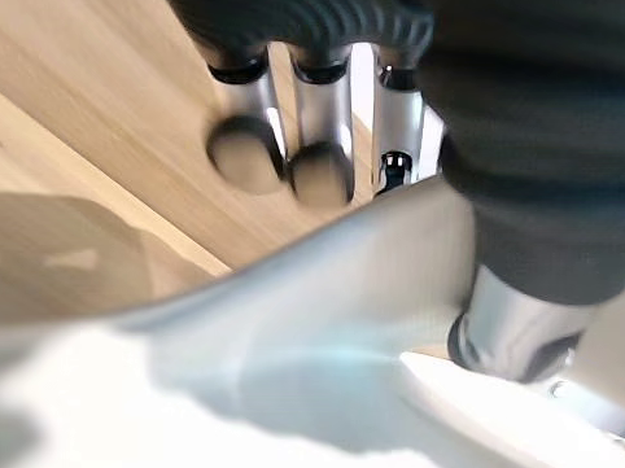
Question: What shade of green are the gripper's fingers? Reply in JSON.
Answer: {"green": false, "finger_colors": ["black", "silver"]}

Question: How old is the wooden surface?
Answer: I can't tell the age of the wooden surface from a photo.

Question: Need depth of the point at pixel column 302, row 428 from the camera. Roughly is fine.
Answer: 5 in

Question: At what distance from the camera does the spot at column 134, row 128 appear? Roughly is fine.
Answer: 5 in

Question: Who is nearer to the camera, the spot at column 184, row 227 or the spot at column 554, row 429?
Answer: The spot at column 184, row 227

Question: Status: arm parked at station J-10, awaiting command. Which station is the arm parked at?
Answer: Station J-10

Question: Estimate depth: the spot at column 525, row 432. Roughly is fine.
Answer: 6 in

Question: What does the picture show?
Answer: A close-up, blurry view of black and silver robotic fingers by a pale, shiny object, with a light wooden surface behind.

